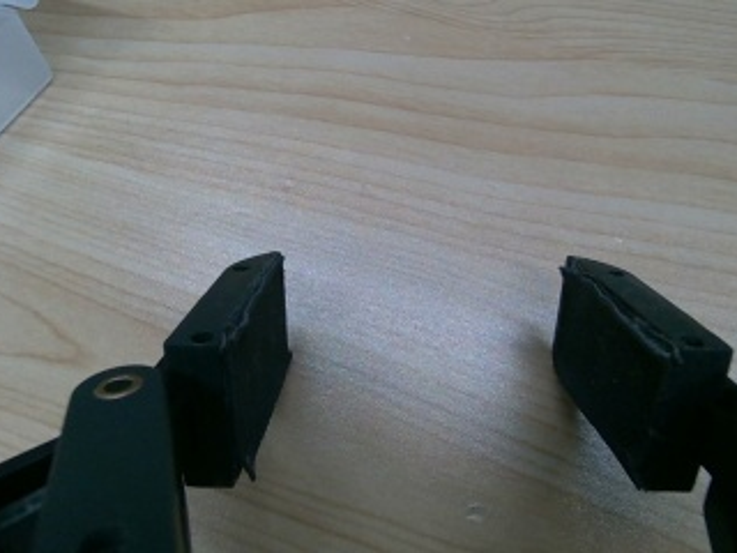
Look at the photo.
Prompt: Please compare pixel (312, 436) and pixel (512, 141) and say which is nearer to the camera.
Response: pixel (312, 436)

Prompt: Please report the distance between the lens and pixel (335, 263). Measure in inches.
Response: 4.7

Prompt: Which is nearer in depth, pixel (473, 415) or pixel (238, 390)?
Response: pixel (238, 390)

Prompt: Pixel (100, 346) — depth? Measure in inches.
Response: 4.3

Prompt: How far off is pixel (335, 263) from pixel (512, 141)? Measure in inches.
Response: 2.4

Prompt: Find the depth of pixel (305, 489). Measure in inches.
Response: 3.7

